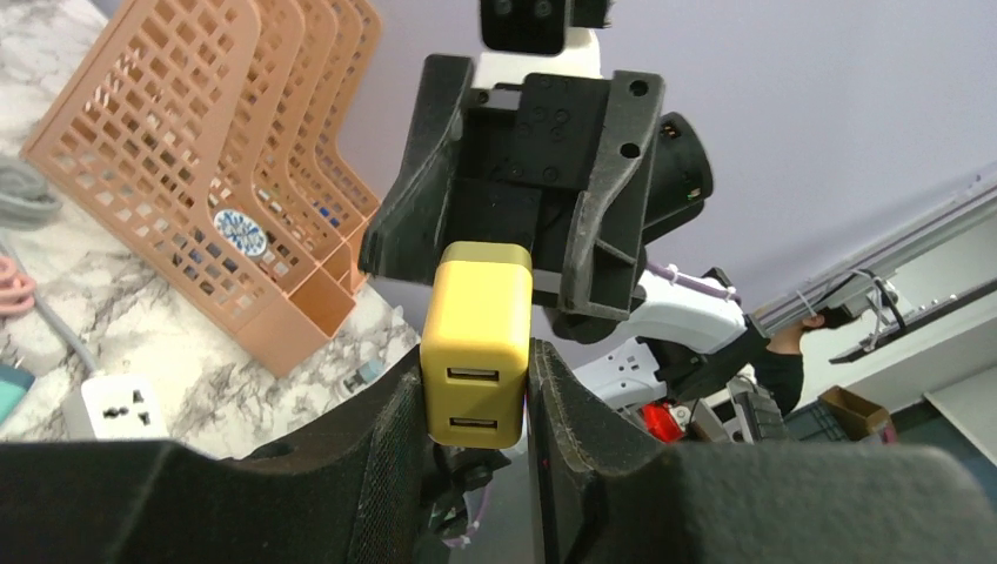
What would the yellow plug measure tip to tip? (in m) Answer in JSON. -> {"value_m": 0.054}
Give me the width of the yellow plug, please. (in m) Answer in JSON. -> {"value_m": 0.024}
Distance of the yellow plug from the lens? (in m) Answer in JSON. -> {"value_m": 0.117}
